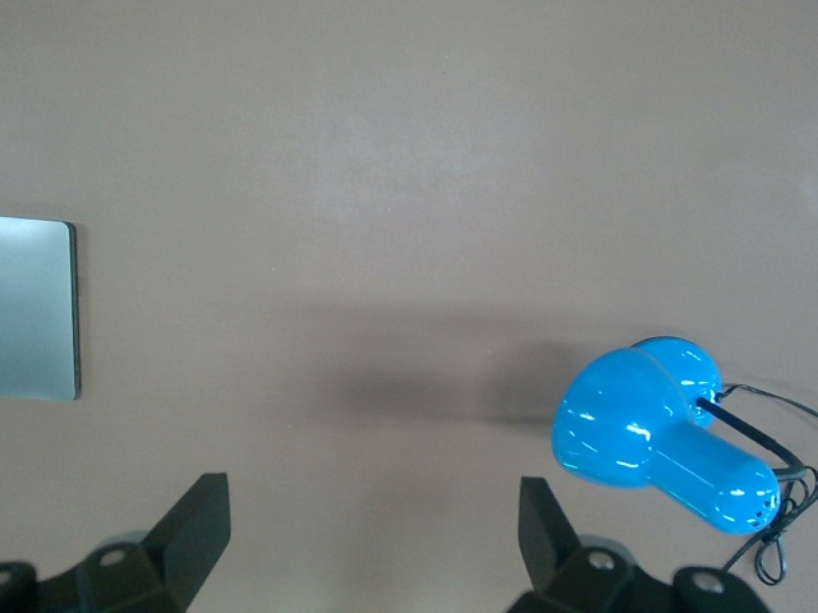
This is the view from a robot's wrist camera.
What's the remaining forward stroke to the blue desk lamp near <657, 441> (meters)? Reply in plain English.
Projected onto the approach axis, the distance from the fingertips to the blue desk lamp near <657, 441> comes to 0.168 m.
The blue desk lamp near <657, 441> sideways from the fingers: how far (meters)? Reply in plain English.
Compared with the fingertips, the blue desk lamp near <657, 441> sits off to the side by 0.181 m right.
